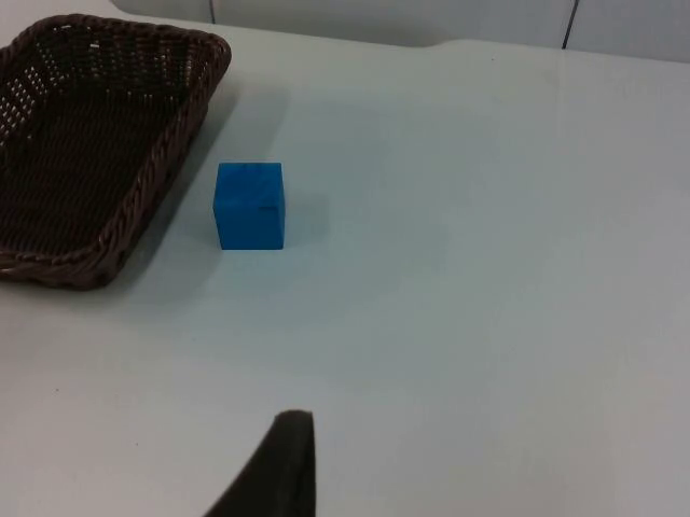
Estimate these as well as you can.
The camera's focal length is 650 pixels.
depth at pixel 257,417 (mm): 411
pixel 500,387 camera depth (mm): 428
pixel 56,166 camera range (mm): 538
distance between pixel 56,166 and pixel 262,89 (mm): 200
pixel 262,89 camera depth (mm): 628
